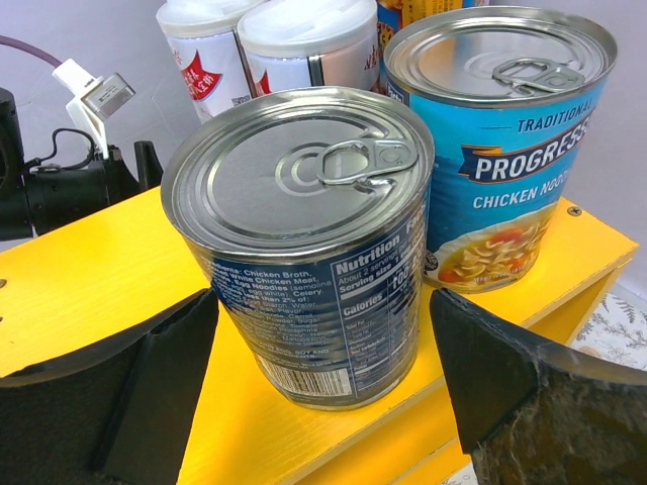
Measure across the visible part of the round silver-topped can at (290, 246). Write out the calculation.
True size ≈ 12.4 cm
Edge pixels: (278, 389), (304, 89)
Size in pixels = sqrt((304 - 278)^2 + (389 - 89)^2) = 301 px
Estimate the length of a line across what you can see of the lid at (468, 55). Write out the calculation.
True size ≈ 8.2 cm
Edge pixels: (384, 55), (616, 55)
Size in pixels = 616 - 384 = 232 px
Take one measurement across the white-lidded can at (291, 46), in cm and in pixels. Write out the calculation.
True size ≈ 6.1 cm
Edge pixels: (244, 48), (377, 43)
Size in pixels = sqrt((377 - 244)^2 + (48 - 43)^2) = 133 px
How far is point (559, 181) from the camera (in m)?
0.163
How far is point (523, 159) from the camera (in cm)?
14.4
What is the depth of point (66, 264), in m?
0.264
